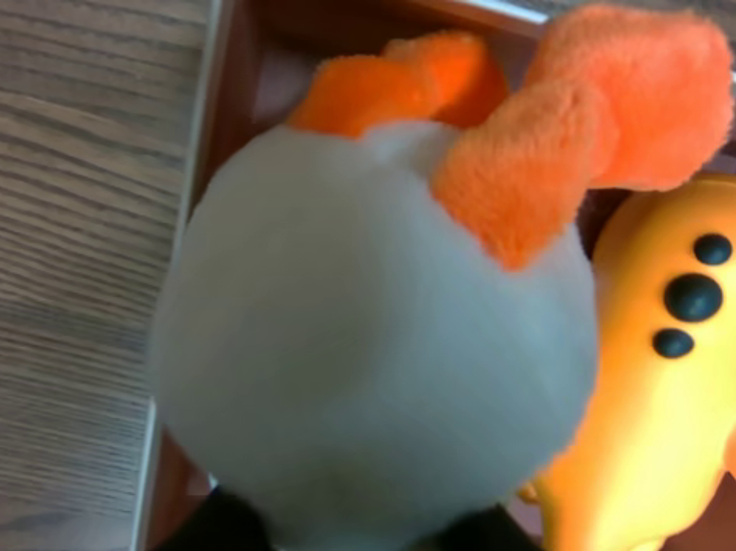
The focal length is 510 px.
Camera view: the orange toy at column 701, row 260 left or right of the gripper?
That's right.
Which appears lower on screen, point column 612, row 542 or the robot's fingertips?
In the image, point column 612, row 542 appears lower than the robot's fingertips.
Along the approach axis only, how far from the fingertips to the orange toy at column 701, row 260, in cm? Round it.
About 6 cm along the axis.
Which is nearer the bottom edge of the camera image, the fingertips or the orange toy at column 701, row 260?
The fingertips are nearer the bottom of the camera image than the orange toy at column 701, row 260.
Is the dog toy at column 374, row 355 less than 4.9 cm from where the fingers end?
yes
